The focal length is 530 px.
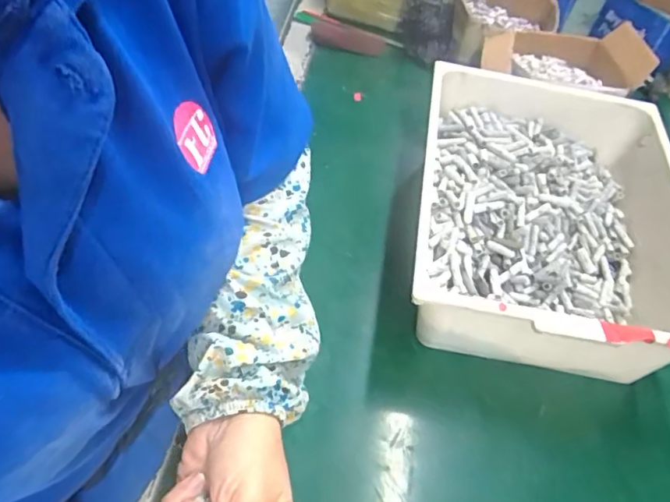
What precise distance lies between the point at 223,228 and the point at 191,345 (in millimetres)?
109

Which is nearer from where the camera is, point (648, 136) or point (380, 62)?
point (648, 136)

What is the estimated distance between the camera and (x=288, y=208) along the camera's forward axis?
0.37 meters

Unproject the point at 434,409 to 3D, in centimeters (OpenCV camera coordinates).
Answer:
(9.6, 15.2, 50.6)

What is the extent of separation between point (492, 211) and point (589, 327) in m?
0.18

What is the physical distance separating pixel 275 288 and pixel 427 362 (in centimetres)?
25.2

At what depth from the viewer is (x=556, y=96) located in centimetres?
72.2

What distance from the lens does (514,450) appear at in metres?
0.48

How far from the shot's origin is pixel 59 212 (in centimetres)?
18.2

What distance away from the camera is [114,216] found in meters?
0.21

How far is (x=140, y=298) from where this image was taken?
0.782 ft

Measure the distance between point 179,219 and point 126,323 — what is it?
2.00 inches

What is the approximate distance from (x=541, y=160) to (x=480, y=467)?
34.5cm

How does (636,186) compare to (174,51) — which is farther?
(636,186)

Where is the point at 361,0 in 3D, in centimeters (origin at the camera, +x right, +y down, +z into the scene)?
(4.5, -42.2, 89.5)

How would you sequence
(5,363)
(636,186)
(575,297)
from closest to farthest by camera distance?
1. (5,363)
2. (575,297)
3. (636,186)

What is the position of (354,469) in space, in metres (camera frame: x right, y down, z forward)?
(0.018, 0.192, 0.467)

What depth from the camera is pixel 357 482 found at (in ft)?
1.51

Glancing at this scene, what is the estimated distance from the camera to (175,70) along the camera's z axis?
23.6 cm

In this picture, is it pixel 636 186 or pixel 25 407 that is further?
pixel 636 186

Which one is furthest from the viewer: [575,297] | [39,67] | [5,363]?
[575,297]

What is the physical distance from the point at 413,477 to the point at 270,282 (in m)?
0.25

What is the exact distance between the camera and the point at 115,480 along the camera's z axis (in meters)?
0.37
